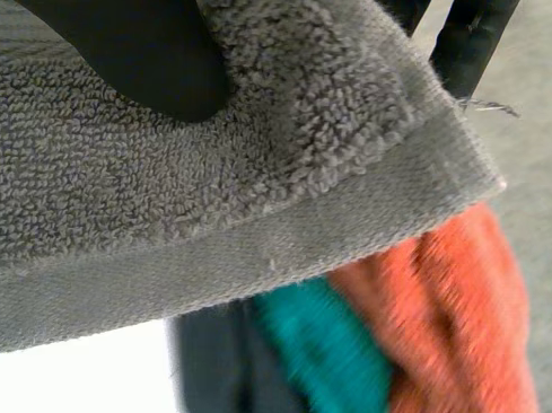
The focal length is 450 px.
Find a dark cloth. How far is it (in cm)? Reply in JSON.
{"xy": [234, 381], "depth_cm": 22.0}
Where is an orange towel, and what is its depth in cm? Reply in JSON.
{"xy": [441, 301], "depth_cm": 16.0}
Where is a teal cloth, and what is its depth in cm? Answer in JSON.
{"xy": [334, 363], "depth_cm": 20.0}
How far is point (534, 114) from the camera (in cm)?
53.3
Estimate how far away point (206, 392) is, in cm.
21.7
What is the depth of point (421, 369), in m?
0.176
